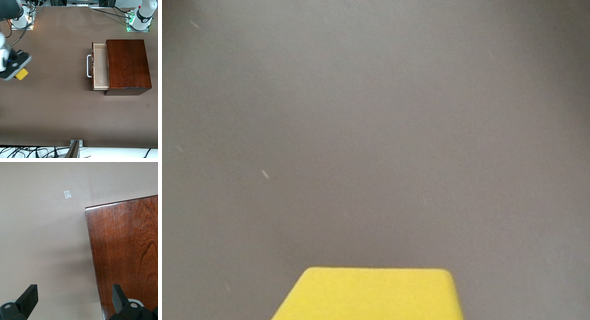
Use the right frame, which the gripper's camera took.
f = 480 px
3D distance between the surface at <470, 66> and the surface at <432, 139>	97 mm
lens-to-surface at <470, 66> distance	567 mm
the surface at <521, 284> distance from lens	577 mm
